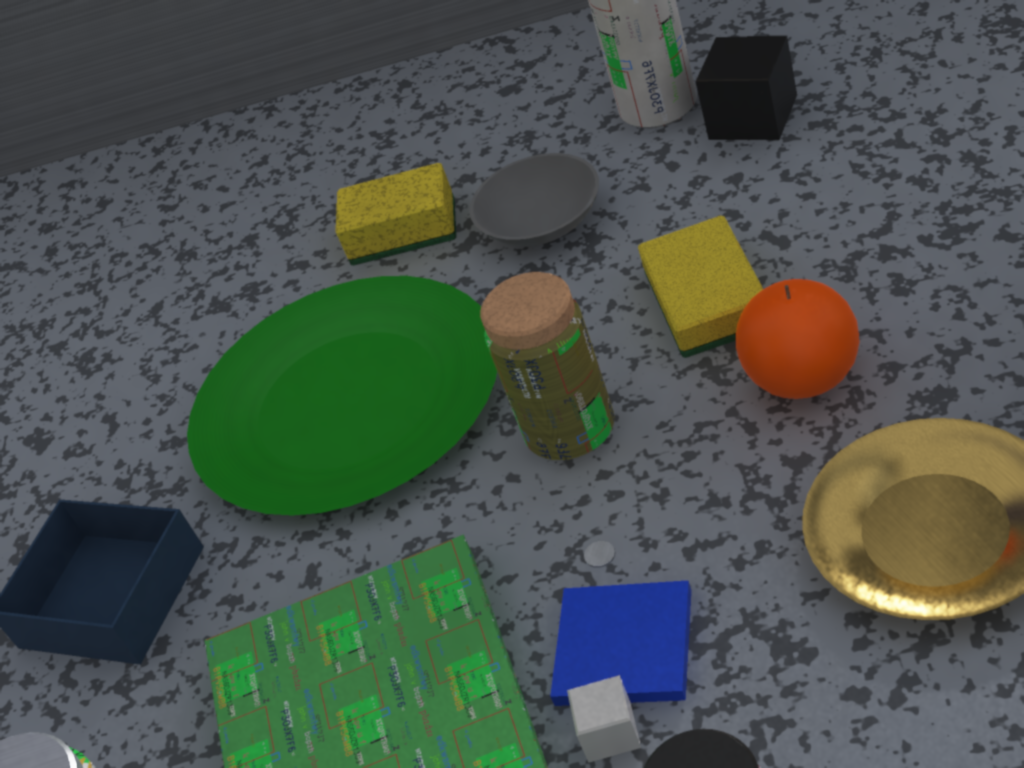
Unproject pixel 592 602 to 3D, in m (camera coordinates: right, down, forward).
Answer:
(0.048, 0.130, 0.904)

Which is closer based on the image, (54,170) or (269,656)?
(269,656)

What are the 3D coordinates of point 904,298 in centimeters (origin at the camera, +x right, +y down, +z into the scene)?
(26.5, -5.8, 102.6)

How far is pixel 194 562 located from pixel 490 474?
211 millimetres

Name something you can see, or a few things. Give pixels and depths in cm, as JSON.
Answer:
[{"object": "plate", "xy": [341, 395], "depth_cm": 110.6}, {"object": "coin", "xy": [599, 554], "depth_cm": 93.9}]

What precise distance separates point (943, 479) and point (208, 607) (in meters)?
0.476

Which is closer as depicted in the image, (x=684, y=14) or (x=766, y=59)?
(x=766, y=59)

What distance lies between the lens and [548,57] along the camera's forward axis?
135.9 centimetres

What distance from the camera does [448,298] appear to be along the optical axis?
1.135 m

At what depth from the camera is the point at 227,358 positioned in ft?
3.789

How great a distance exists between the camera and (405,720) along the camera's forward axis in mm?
865

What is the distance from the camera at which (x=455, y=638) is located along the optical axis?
896mm

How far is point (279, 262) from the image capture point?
125.1cm

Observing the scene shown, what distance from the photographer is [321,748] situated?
86.7 cm

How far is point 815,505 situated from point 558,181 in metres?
0.410

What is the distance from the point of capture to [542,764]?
820 millimetres

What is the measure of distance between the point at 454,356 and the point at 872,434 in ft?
1.034

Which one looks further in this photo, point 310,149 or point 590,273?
point 310,149
